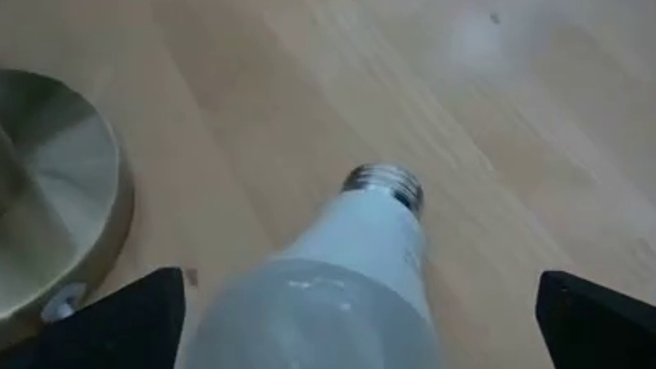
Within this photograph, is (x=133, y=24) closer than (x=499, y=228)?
No

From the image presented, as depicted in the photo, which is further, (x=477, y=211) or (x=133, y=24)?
(x=133, y=24)

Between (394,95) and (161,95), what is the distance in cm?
8.6

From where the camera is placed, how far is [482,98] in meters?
0.207

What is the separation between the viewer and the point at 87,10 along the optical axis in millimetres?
218

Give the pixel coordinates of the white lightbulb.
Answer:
(321, 341)

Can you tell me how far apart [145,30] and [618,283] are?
19.2cm

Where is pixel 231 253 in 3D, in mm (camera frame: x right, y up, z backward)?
(-30, -21, -164)

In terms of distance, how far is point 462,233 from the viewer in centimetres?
17.5

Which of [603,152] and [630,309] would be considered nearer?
[630,309]

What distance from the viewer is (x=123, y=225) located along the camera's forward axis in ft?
0.533

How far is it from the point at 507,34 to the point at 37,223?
0.190 meters

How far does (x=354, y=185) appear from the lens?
0.179 m

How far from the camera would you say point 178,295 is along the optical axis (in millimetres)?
104

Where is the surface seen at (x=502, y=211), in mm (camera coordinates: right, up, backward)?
(57, -9, -180)

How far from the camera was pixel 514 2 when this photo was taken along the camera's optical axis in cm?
24.0

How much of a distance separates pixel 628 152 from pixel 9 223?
0.206 m

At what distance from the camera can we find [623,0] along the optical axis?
0.811ft
